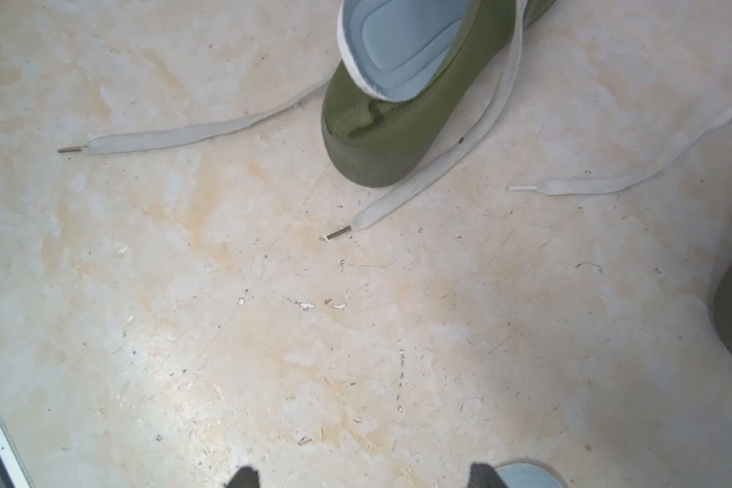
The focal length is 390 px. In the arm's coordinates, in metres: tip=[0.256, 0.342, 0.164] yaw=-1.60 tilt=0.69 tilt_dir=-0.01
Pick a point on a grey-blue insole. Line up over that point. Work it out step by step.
Grey-blue insole: at (405, 4)
Where the gripper would land: (372, 393)
Error right in the picture: about 0.018 m
Error up in the picture: about 0.208 m
Picture right, in the arm's axes = (cos(yaw), sin(yaw)) = (cos(-1.60), sin(-1.60)) = (-0.029, -1.000)
Picture up, in the arm's axes = (-sin(yaw), cos(yaw)) = (1.000, -0.029)
Move = error right * picture right + error up * picture up = 0.018 * (-0.029, -1.000) + 0.208 * (1.000, -0.029) = (0.207, -0.024) m
Goal = tip + move = (0.256, 0.342) + (0.207, -0.024) = (0.463, 0.318) m
Length of the move = sqrt(0.207^2 + (-0.024)^2) = 0.208 m
Lined up before moving (within 0.02 m)? 0.208 >= 0.02, so no
